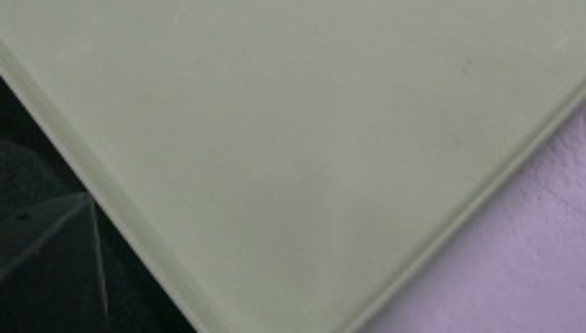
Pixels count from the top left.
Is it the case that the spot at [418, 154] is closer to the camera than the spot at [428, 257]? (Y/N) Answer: N
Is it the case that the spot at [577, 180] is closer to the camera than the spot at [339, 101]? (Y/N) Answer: Y
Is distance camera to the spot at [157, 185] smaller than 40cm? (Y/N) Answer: Y
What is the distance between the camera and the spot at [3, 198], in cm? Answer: ~24.3cm
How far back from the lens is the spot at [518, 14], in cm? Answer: ~22.5cm
